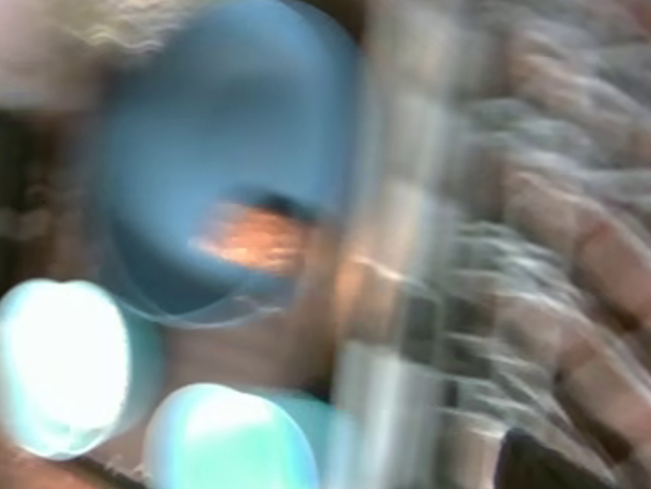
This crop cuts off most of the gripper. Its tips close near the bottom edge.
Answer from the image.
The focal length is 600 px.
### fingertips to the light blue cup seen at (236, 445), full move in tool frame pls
0.3 centimetres left, 14.0 centimetres down, 16.9 centimetres forward

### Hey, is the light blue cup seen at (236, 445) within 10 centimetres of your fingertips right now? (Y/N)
N

